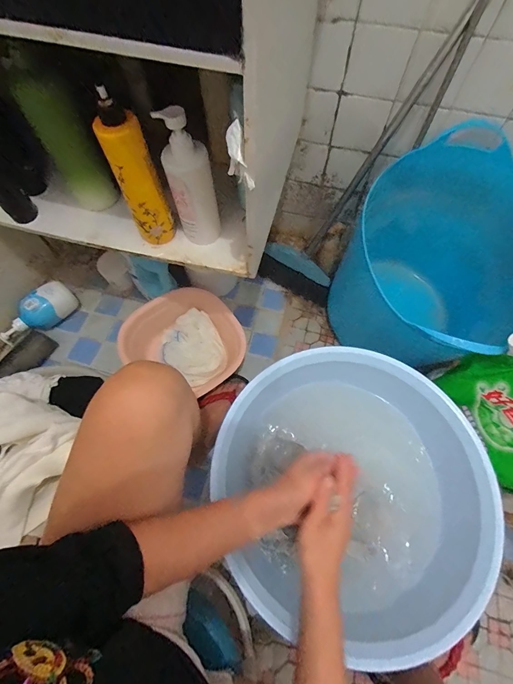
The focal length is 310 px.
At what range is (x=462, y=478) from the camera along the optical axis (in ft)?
1.494

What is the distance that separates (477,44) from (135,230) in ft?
2.231

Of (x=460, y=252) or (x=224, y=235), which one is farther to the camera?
(x=460, y=252)

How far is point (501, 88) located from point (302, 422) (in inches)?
28.87

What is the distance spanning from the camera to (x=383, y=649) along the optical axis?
1.185 ft

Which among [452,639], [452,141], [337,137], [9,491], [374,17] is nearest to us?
[452,639]

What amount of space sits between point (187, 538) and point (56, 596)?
0.316m

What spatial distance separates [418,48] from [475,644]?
3.707 feet

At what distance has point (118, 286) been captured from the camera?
89.9 centimetres

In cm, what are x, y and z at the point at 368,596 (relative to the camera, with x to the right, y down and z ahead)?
(16.1, 36.3, 44.4)

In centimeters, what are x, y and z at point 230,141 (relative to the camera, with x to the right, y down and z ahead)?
(-2.7, -21.0, 32.5)

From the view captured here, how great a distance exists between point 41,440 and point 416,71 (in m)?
0.934

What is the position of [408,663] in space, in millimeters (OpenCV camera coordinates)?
(171, 360, 349)

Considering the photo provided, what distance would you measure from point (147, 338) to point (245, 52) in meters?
0.660

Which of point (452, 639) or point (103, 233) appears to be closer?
point (452, 639)

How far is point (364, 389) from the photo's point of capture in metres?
0.563

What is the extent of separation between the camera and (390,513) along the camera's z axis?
0.503m

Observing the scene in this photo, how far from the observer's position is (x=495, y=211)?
69.9cm

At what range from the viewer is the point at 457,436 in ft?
1.540

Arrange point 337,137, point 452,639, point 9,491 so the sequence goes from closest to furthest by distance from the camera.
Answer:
point 452,639 < point 9,491 < point 337,137

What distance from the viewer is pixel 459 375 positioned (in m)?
0.563

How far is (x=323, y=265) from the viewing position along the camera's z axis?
87.5 cm

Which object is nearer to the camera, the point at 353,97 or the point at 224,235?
the point at 224,235
